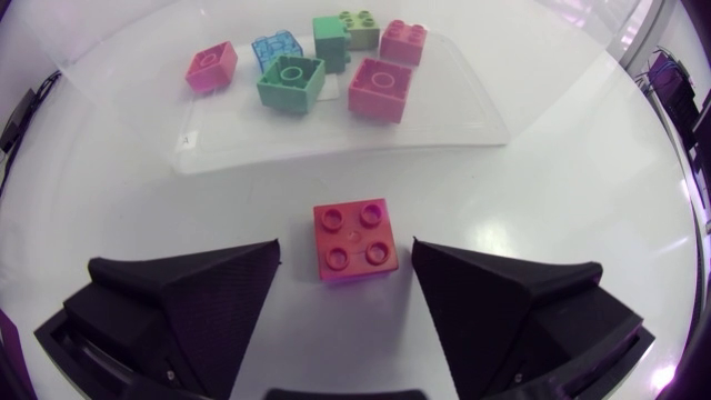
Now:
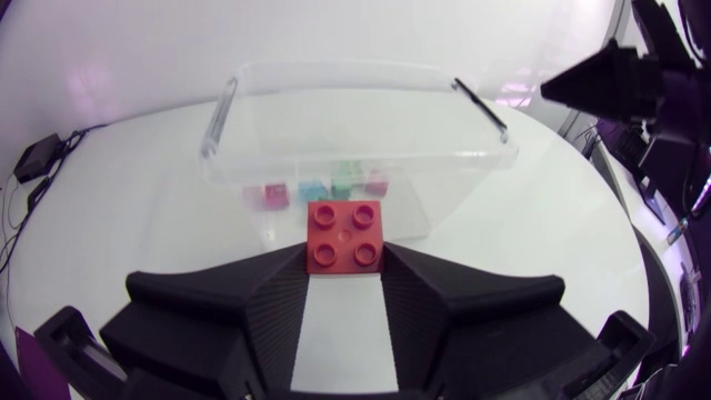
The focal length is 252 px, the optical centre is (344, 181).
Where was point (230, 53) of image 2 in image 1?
out of view
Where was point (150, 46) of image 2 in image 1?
out of view
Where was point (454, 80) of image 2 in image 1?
out of view
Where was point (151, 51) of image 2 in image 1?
out of view
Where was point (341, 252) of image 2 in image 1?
moved
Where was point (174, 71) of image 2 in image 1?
out of view
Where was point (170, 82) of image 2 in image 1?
out of view
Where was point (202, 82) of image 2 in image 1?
out of view
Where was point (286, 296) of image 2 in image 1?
on the gripper
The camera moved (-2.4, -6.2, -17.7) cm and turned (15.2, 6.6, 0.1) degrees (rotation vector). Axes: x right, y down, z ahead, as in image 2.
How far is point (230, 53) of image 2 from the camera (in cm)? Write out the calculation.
Same point in image 1: out of view, so can't triangulate
Estimated depth ≈ 46.3 cm
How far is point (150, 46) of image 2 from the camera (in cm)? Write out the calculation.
Same point in image 1: out of view, so can't triangulate
Estimated depth ≈ 37.2 cm
